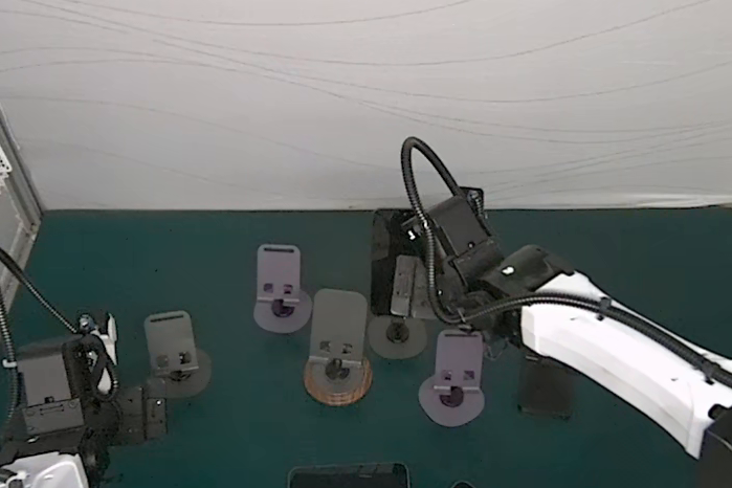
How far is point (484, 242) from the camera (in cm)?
71.5
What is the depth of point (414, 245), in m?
0.717
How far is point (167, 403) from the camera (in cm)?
84.9
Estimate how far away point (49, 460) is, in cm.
61.2
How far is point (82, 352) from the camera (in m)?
0.726
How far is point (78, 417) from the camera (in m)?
0.695
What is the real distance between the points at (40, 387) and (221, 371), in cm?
36.9
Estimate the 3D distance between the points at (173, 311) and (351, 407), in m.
0.263
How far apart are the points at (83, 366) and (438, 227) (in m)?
0.358
